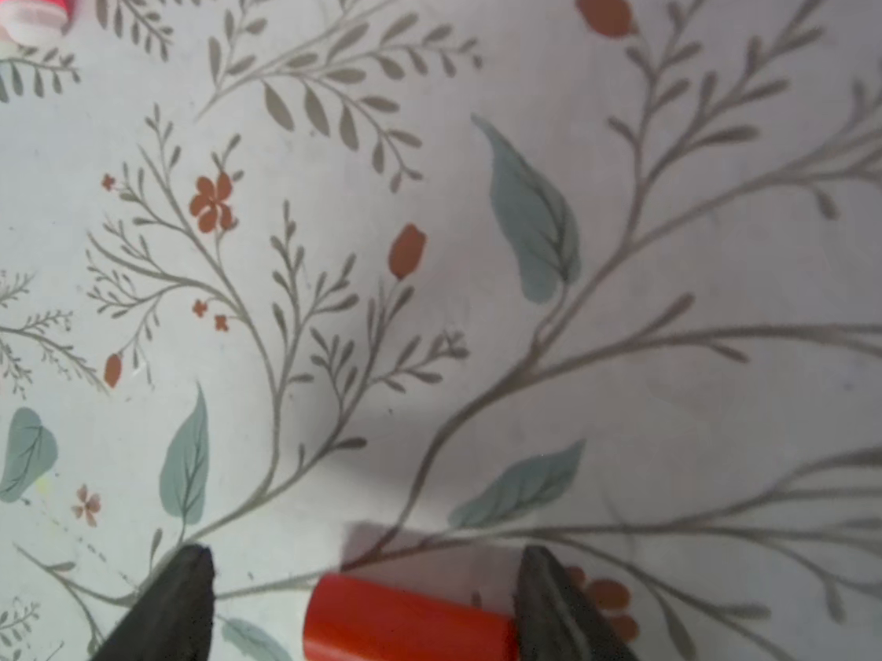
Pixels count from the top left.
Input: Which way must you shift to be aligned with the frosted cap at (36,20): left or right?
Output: left
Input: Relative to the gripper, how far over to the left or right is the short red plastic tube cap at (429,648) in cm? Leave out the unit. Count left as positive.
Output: -1.3
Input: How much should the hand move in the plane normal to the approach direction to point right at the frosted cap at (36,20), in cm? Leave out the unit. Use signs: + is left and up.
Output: (7.8, 8.2)
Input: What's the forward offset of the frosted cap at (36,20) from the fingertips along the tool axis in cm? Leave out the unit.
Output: 8.0
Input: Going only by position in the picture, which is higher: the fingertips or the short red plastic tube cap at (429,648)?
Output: the fingertips
